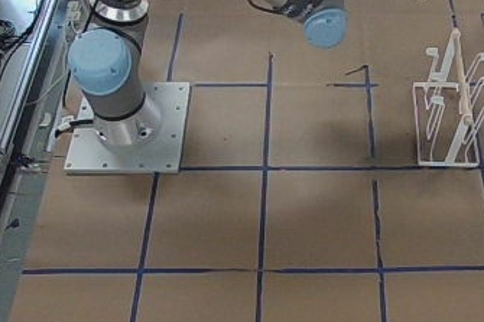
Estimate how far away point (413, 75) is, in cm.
130.4
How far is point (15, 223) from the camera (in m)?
1.969
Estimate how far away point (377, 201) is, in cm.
114.1
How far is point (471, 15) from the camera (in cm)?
140.6
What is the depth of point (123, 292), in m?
1.040
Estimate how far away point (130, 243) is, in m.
1.092
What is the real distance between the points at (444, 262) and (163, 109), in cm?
71.4
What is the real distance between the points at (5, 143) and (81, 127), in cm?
103.6
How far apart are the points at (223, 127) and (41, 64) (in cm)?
145.2
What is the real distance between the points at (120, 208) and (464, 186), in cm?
73.7
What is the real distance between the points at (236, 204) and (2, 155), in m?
1.347
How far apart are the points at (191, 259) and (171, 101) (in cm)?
40.5
